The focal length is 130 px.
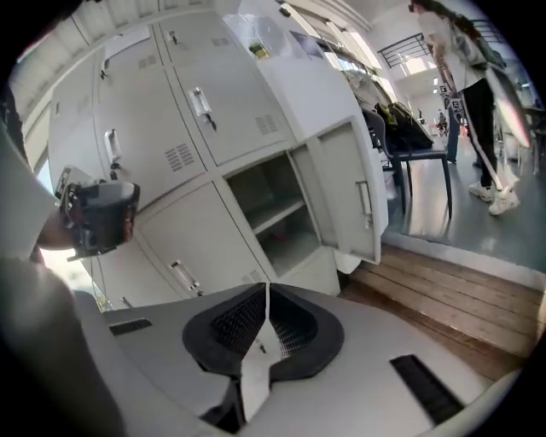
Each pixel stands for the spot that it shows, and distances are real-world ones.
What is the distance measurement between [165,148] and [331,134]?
454mm

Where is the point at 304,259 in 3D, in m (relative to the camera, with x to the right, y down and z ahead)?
(0.148, 0.176, 0.532)

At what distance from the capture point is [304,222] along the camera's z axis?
26.68 inches

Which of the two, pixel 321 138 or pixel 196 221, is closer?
pixel 321 138

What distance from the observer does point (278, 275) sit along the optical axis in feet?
1.670

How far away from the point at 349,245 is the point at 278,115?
53.9cm

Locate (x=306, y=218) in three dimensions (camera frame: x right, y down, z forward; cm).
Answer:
(18.4, -0.1, 64.5)

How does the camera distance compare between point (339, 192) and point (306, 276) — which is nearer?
point (339, 192)

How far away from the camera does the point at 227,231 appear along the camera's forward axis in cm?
39.1

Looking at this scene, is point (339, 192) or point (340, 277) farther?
point (340, 277)

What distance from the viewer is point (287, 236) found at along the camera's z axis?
0.765 metres

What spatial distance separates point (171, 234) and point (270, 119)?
491 mm

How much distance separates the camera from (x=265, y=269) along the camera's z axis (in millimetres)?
466

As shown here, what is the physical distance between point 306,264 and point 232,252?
325 millimetres

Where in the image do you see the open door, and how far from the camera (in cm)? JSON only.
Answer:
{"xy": [350, 188], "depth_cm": 32.2}

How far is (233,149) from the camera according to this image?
360mm

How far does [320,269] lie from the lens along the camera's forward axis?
0.584 metres

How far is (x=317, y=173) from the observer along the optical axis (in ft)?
1.261
